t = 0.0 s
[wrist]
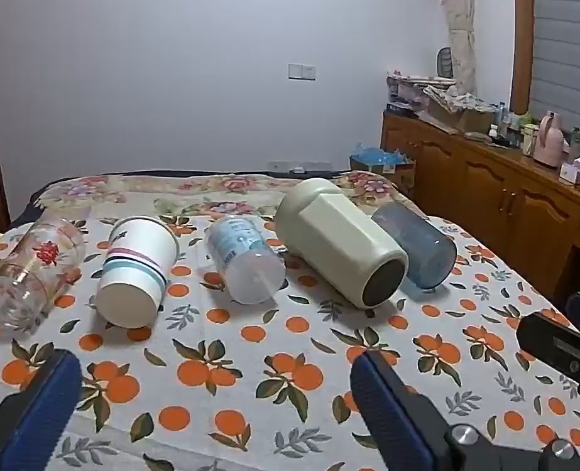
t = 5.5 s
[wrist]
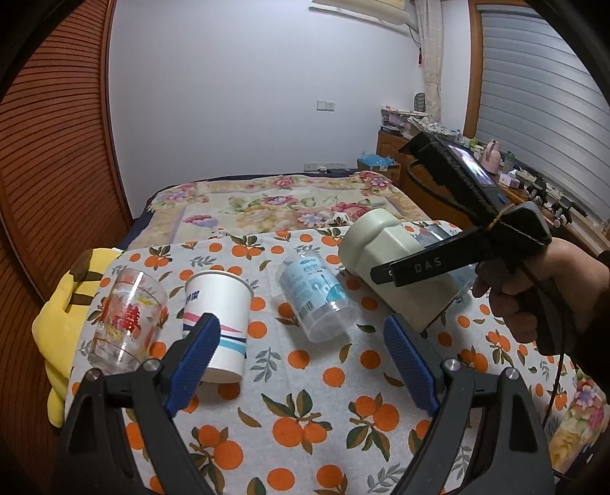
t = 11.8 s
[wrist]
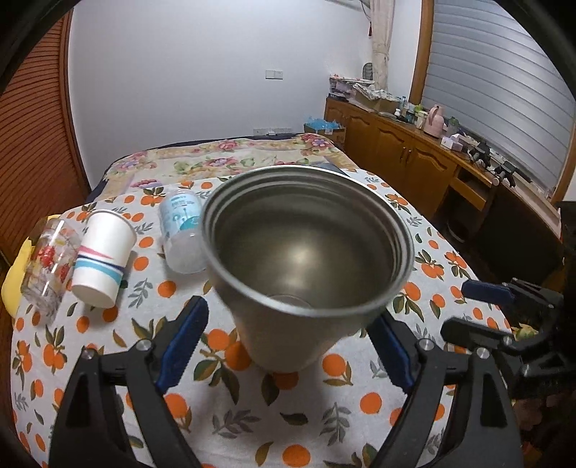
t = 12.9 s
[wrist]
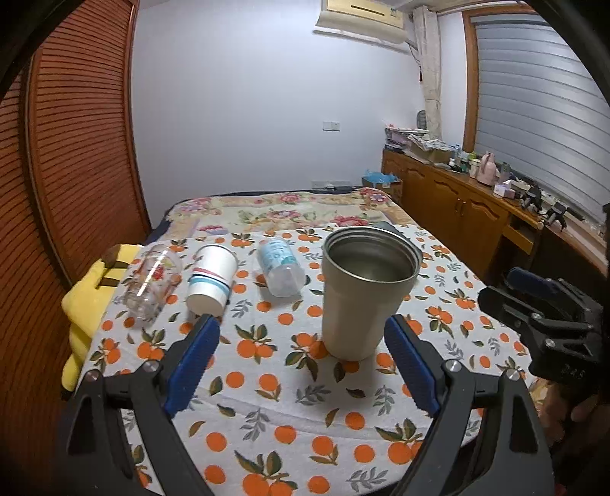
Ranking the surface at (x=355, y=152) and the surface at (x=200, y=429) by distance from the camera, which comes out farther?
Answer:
surface at (x=355, y=152)
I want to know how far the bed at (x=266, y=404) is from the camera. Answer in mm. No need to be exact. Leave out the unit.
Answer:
199
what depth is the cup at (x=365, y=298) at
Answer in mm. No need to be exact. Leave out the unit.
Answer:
178
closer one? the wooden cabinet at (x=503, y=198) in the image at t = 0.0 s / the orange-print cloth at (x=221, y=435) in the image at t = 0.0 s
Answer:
orange-print cloth
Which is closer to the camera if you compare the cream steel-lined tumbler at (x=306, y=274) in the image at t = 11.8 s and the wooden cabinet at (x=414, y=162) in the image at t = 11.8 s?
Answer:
cream steel-lined tumbler
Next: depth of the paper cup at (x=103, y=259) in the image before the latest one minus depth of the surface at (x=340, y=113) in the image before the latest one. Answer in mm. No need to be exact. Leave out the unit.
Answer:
-1696
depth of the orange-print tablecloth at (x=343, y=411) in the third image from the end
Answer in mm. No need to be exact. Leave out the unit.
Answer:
164
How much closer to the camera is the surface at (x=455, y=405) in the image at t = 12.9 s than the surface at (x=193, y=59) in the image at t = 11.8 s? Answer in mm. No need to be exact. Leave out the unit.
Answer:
1239
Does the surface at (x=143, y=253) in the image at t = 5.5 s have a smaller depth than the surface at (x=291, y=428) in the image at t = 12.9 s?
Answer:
nope
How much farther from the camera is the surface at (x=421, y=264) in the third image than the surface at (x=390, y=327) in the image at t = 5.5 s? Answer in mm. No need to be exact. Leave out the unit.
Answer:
158
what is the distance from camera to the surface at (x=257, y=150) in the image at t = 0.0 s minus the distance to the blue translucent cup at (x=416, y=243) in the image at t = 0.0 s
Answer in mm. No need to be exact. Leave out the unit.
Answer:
1935
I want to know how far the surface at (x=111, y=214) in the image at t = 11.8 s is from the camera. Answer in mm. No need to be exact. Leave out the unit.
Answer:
177
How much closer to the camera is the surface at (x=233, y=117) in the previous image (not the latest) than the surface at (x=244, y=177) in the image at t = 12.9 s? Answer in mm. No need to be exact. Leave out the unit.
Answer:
287
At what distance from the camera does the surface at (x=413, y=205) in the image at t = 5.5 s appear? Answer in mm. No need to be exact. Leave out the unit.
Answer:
1092
